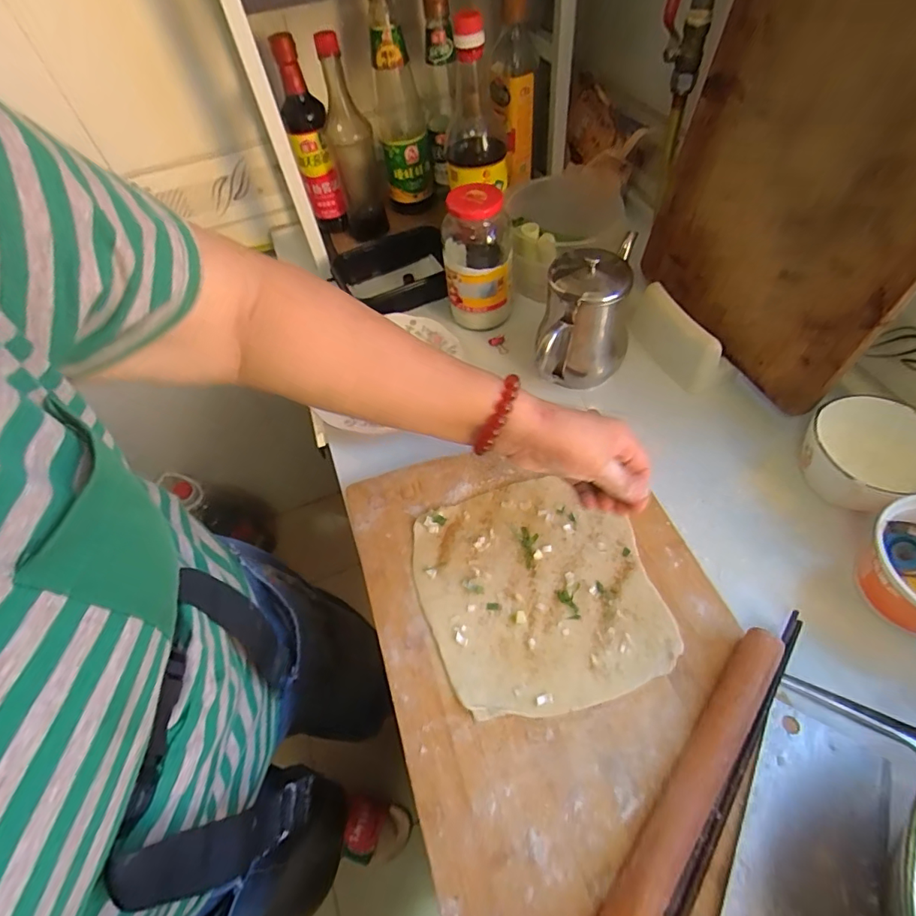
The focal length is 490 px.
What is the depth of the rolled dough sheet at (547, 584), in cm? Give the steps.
Edge pixels: (495, 486), (581, 711)
True size ≈ 21.9 cm
Apparent size = sqrt((581 - 495)^2 + (711 - 486)^2) = 241 px
Depth = focal length * true size / apparent size = 490 * 21.9 / 241 = 44.5 cm
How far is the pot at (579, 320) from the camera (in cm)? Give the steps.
Edge pixels: (590, 247), (577, 389)
True size ≈ 15.9 cm
Apparent size = sqrt((590 - 577)^2 + (389 - 247)^2) = 143 px
Depth = focal length * true size / apparent size = 490 * 15.9 / 143 = 54.5 cm
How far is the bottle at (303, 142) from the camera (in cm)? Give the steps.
Edge pixels: (277, 33), (342, 230)
True size ≈ 29.3 cm
Apparent size = sqrt((342 - 277)^2 + (230 - 33)^2) = 207 px
Depth = focal length * true size / apparent size = 490 * 29.3 / 207 = 69.4 cm
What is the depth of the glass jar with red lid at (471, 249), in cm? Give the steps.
Edge pixels: (470, 183), (482, 331)
True size ≈ 18.8 cm
Apparent size = sqrt((482 - 470)^2 + (331 - 183)^2) = 148 px
Depth = focal length * true size / apparent size = 490 * 18.8 / 148 = 62.2 cm
